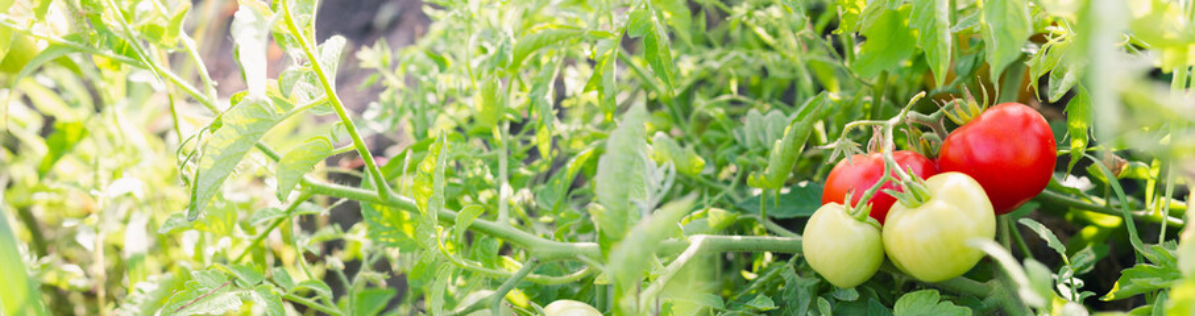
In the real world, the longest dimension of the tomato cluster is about 15 cm.
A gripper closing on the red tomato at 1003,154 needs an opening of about 7 cm.
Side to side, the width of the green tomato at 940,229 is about 6 cm.
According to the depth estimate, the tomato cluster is 45 cm from the camera.
